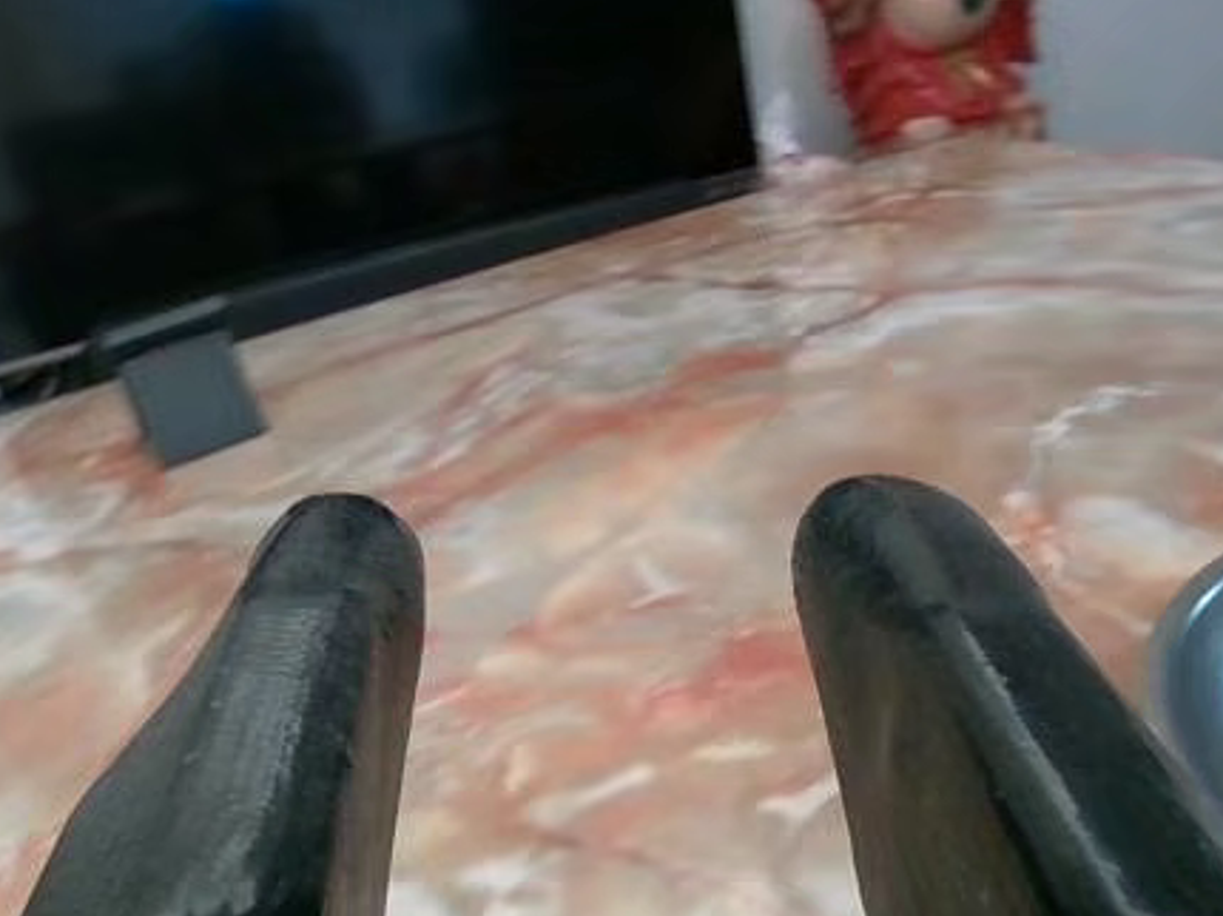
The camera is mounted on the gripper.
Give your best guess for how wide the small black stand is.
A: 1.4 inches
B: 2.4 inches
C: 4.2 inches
B
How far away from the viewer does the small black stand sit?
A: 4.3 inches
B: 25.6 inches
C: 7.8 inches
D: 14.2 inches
B
